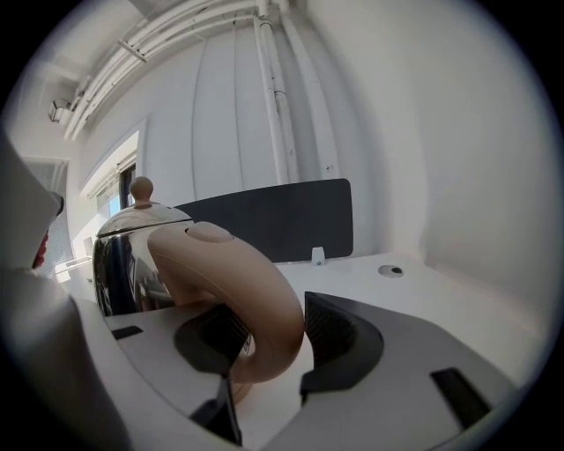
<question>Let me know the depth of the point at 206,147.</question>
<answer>65.8 cm.</answer>
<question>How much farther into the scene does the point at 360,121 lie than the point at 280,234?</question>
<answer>17.6 cm.</answer>
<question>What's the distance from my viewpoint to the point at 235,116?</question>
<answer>62.4 cm.</answer>
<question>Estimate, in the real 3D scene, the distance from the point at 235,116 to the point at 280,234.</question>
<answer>75.0 cm.</answer>
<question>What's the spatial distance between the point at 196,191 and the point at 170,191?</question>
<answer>21.1 cm.</answer>
